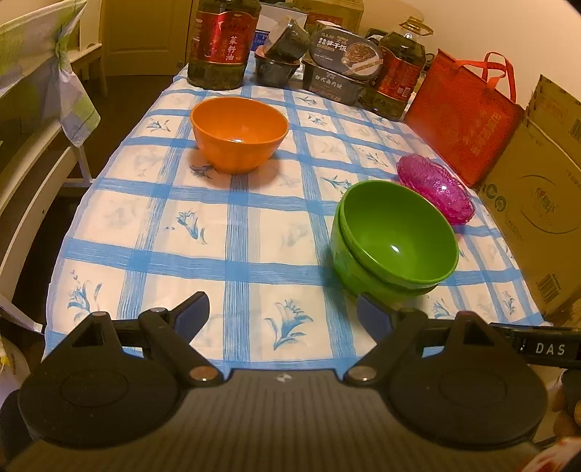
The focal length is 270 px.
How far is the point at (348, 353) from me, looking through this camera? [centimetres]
~26.6cm
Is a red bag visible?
Yes
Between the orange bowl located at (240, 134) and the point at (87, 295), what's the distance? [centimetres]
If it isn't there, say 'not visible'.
~34.6cm
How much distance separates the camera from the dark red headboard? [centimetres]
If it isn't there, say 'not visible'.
not visible
